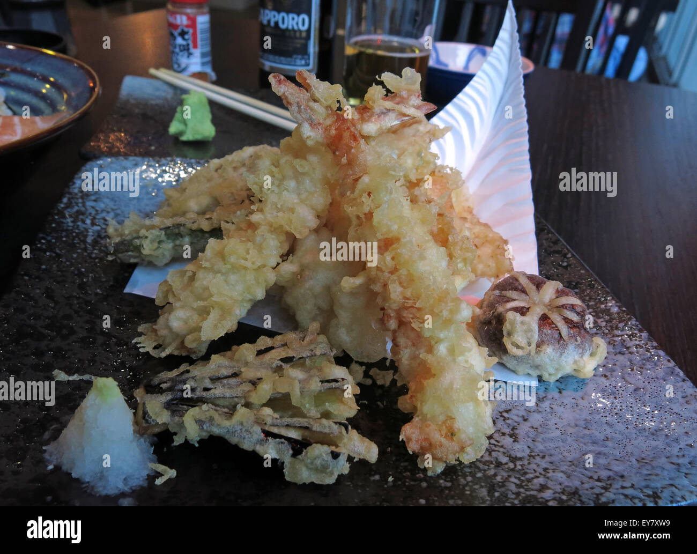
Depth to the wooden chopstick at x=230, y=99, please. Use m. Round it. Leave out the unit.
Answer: 0.59
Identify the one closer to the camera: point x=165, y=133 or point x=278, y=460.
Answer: point x=278, y=460
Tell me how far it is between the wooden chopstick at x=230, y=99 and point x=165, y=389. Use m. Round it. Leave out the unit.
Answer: 0.31
